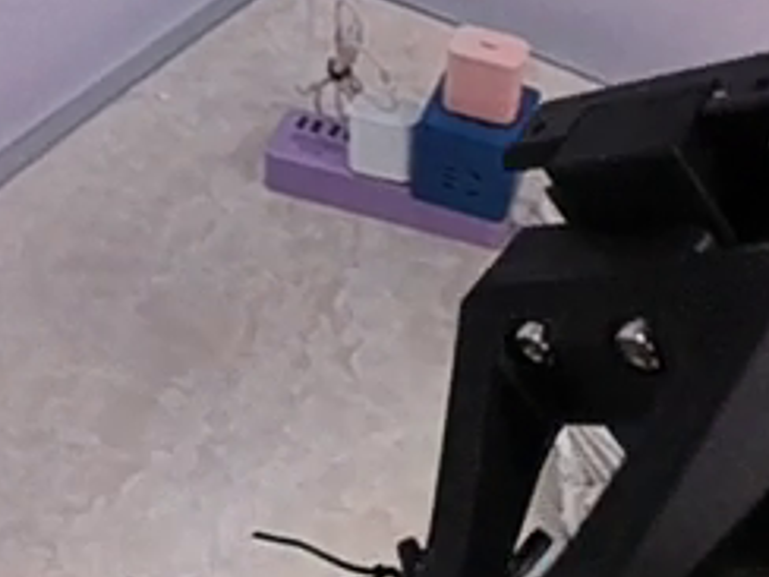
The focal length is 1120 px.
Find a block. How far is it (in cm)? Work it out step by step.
Location: (483, 61)
Edge pixels: (478, 122), (492, 31)
Size in the image = √((492 − 478)² + (122 − 31)²) = 92 px
Actual size ≈ 5.1 cm
Depth = focal length × actual size / size in the image = 1120 × 5.1 / 92 = 62.1 cm
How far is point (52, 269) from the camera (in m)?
0.640
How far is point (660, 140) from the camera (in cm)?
14.8
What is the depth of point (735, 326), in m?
0.131
